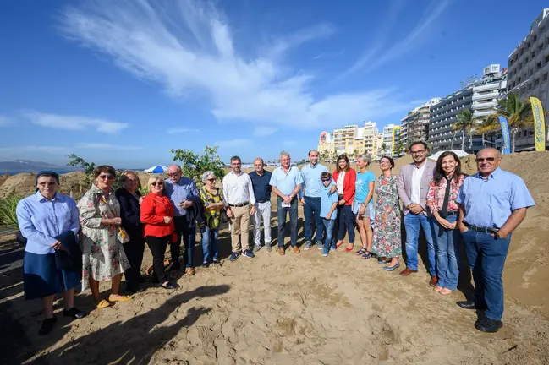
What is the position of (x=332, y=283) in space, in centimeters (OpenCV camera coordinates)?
(92, 160, 394)

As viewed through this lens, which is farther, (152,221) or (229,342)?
(152,221)

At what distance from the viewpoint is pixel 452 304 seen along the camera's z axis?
10.9ft

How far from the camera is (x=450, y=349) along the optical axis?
2.54 metres

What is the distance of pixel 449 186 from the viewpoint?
3.47 meters

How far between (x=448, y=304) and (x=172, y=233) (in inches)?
160

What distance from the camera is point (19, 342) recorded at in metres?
2.71

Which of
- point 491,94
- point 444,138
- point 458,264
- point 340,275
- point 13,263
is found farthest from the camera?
point 444,138

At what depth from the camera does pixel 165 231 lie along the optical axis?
3723mm

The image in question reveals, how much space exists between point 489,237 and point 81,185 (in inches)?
463

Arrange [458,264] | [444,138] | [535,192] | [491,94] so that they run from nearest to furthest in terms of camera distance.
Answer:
[458,264], [535,192], [491,94], [444,138]

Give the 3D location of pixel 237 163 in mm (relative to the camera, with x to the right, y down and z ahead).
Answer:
(-709, -362, 4738)

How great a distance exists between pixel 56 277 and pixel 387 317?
400cm

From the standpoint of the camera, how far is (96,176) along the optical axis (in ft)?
10.6

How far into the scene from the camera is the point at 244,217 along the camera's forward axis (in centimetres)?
486

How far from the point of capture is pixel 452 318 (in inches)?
119

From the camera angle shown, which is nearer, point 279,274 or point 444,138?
point 279,274

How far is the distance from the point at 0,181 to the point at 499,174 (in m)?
25.6

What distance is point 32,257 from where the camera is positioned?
2.81 m

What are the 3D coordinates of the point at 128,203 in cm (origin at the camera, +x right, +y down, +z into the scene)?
(-212, 30, 360)

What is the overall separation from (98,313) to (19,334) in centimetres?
75

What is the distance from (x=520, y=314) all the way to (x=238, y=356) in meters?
3.40

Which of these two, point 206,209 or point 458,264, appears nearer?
point 458,264
